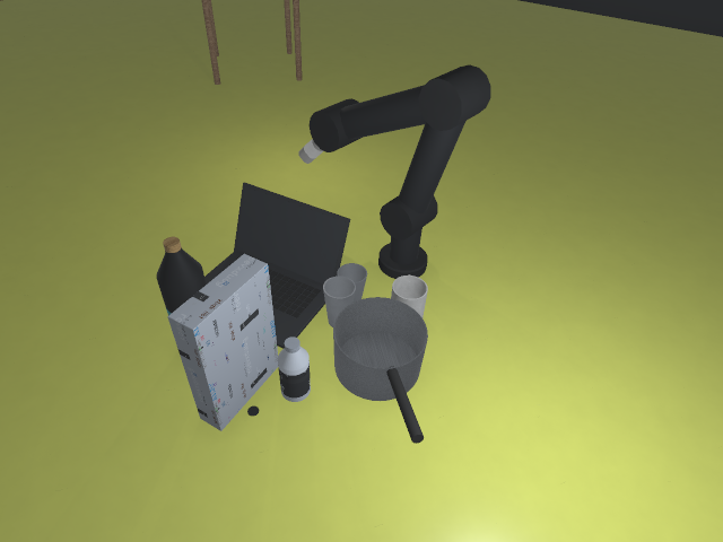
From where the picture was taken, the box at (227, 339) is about 0.875m away.
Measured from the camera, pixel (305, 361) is 0.975m away.
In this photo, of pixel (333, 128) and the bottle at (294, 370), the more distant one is pixel (333, 128).
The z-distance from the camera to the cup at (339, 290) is 1.186m.
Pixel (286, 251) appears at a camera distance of 1.301m.
